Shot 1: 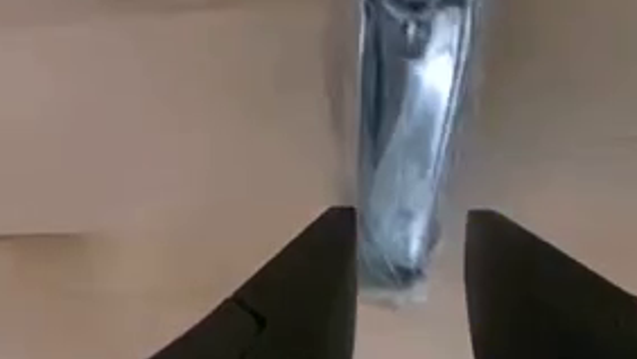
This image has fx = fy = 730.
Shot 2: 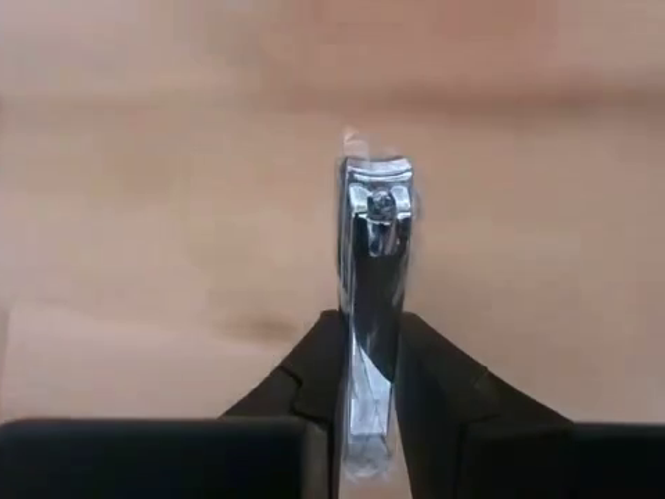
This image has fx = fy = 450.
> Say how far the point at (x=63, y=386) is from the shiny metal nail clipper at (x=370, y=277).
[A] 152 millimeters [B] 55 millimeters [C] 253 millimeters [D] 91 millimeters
[A]
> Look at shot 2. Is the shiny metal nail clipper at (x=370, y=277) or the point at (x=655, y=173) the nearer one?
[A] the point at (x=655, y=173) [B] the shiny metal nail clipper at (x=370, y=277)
[B]
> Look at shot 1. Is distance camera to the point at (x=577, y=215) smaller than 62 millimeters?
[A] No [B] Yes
[A]
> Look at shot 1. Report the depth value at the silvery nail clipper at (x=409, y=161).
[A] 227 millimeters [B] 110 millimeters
[B]
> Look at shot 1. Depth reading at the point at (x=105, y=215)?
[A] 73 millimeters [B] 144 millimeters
[B]
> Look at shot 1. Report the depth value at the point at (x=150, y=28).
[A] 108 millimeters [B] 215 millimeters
[A]
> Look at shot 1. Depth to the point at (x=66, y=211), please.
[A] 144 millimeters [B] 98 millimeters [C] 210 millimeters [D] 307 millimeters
[A]
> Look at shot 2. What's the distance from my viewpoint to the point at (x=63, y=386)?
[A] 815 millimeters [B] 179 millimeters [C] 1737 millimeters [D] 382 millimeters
[B]
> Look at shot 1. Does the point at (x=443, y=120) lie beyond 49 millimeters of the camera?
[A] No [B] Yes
[B]
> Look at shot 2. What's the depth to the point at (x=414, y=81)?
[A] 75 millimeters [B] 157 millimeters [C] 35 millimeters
[B]
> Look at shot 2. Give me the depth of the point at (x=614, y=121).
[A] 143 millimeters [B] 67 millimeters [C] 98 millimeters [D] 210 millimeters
[A]
